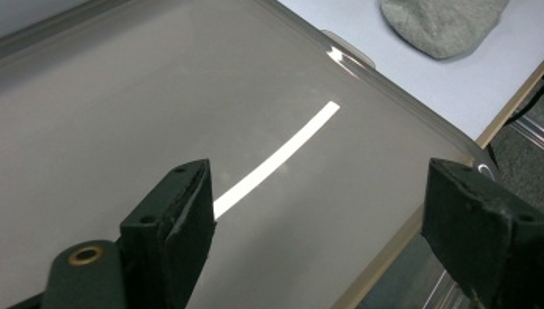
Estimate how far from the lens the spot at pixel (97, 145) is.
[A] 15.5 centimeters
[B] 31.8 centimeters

[A] 15.5 centimeters

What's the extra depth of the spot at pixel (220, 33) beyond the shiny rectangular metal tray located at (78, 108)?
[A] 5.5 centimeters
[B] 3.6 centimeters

[B] 3.6 centimeters

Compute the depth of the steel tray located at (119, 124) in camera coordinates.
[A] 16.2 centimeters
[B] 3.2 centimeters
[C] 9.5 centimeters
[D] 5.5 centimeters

[A] 16.2 centimeters

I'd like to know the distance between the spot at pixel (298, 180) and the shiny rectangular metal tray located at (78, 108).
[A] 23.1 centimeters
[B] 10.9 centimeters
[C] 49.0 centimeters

[B] 10.9 centimeters

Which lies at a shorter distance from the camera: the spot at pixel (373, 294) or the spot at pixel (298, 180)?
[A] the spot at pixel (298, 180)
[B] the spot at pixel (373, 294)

[B] the spot at pixel (373, 294)

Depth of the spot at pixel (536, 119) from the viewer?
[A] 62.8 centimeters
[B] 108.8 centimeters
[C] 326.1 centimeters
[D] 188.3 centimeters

[B] 108.8 centimeters

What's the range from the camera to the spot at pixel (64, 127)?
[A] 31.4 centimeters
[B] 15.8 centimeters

[B] 15.8 centimeters

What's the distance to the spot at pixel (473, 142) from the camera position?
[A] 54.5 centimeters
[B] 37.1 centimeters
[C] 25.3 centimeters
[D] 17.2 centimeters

[D] 17.2 centimeters

